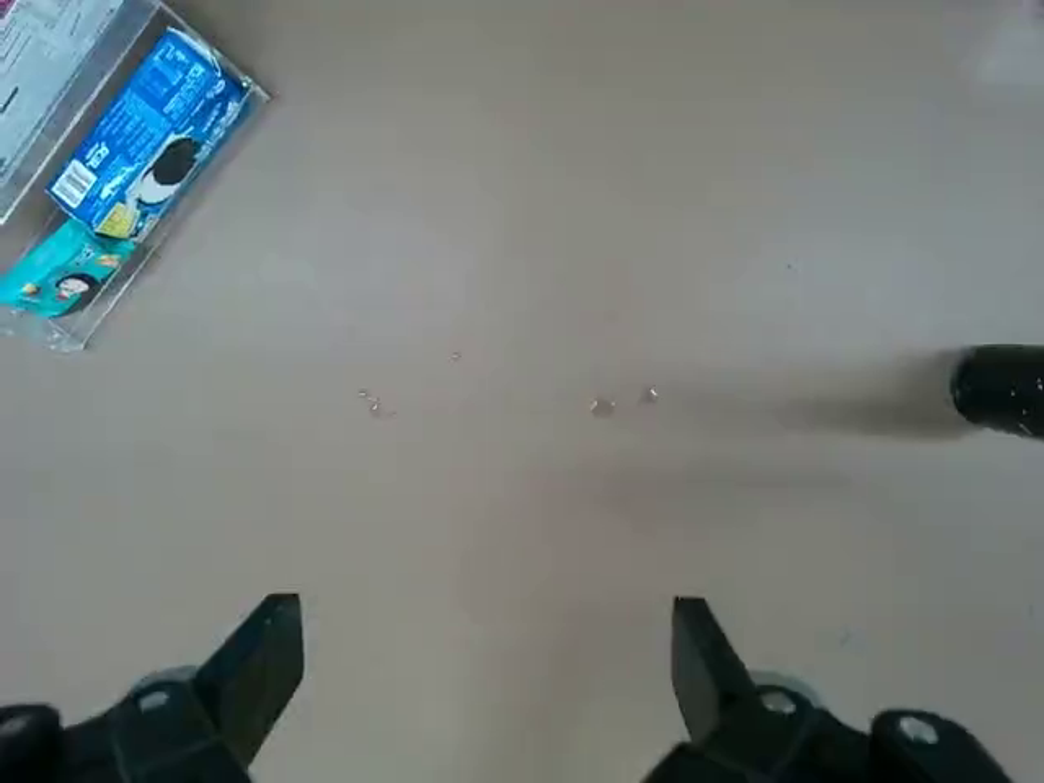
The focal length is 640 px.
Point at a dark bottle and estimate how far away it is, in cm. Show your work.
Location: (999, 379)
Endpoints: (997, 346), (997, 429)
Span in pixels = 429 - 346 = 83 px
True span: about 8.1 cm
Distance from the camera = focal length * true span / span in pixels = 640 * 8.1 / 83 = 62.5 cm
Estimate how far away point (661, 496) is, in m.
0.650
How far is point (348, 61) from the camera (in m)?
0.592
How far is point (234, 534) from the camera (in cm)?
64.4
